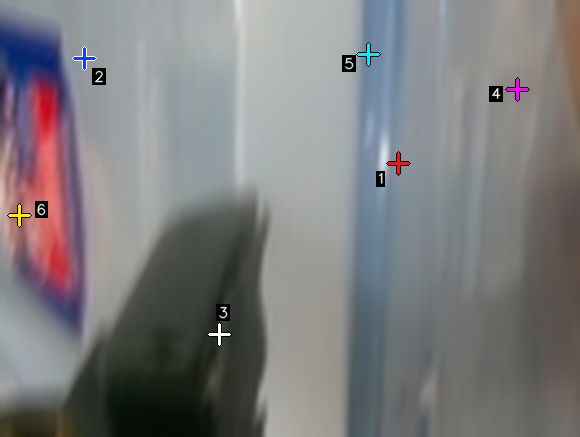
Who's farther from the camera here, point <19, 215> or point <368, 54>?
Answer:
My answer is point <19, 215>.
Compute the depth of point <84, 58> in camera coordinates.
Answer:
16.7 centimetres or so.
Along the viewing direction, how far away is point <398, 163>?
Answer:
It's about 8.2 centimetres away.
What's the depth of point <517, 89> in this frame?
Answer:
It's 8.1 centimetres away.
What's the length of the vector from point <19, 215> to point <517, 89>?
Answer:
Estimated: 15.6 centimetres.
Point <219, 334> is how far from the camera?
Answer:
Around 7.7 centimetres.
